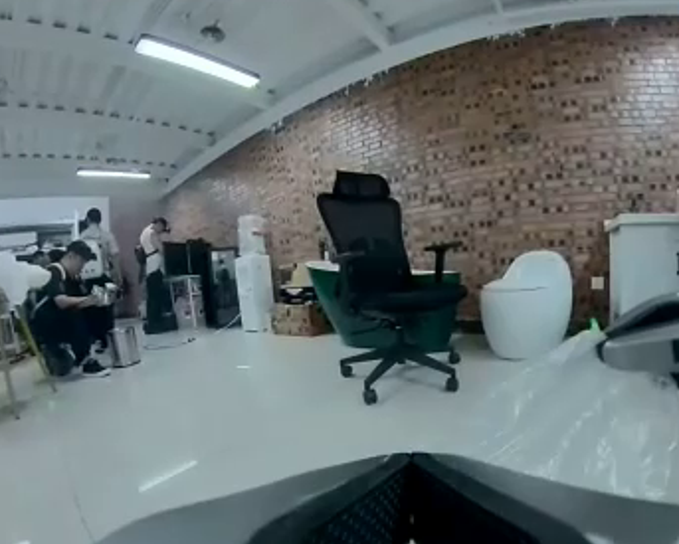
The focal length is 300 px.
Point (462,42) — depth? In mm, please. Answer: 2143 millimeters or so.
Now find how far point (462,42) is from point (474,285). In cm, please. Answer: Approximately 211.2 centimeters.
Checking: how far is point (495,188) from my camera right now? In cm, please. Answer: About 203.5 centimeters.
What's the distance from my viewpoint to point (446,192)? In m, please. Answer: 2.290 meters.
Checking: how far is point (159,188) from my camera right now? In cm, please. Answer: I'd say 575.7 centimeters.
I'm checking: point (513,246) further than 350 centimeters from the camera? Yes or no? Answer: No
